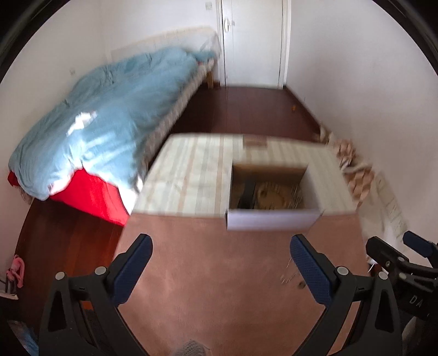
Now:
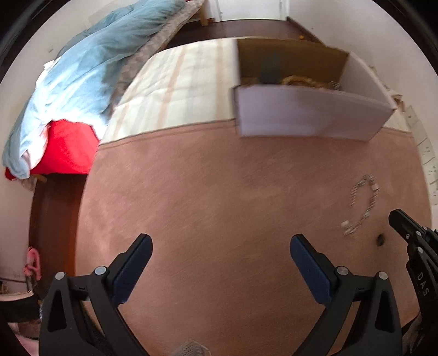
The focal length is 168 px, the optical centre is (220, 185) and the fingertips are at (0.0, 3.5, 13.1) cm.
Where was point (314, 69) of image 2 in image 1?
[281, 179]
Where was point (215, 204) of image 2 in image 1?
[210, 264]
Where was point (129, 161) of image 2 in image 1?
[157, 231]
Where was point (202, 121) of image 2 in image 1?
[206, 217]
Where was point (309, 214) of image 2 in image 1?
[260, 272]
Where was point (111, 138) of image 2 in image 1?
[143, 211]
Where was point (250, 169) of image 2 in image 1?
[230, 247]
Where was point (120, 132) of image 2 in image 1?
[150, 208]
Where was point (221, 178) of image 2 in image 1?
[214, 250]
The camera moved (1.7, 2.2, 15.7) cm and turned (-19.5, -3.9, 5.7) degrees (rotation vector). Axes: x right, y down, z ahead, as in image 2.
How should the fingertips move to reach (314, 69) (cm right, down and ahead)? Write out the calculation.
Same point in image 1: (281, 179)
Lens distortion: too large to triangulate
Estimated depth ≈ 17.8 cm
Right of the camera ≈ 14.1 cm
Down from the camera ≈ -17.4 cm
Offset = (right, down, depth) − fingertips = (14.1, -17.4, 17.8) − (0.0, 3.5, 13.1) = (14.1, -20.9, 4.7) cm
Between the fingers? no
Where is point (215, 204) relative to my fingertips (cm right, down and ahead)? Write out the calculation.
Same point in image 1: (210, 264)
Lens distortion: too large to triangulate
Estimated depth ≈ 16.1 cm
Right of the camera = (x − centre x) × depth / focal length = (215 − 220) × 16.1 / 168 = -0.5 cm
Down from the camera = (y − centre y) × depth / focal length = (204 − 185) × 16.1 / 168 = 1.8 cm
Offset = (right, down, depth) − fingertips = (-0.5, 1.8, 16.1) − (0.0, 3.5, 13.1) = (-0.5, -1.7, 3.0) cm
Between the fingers? no
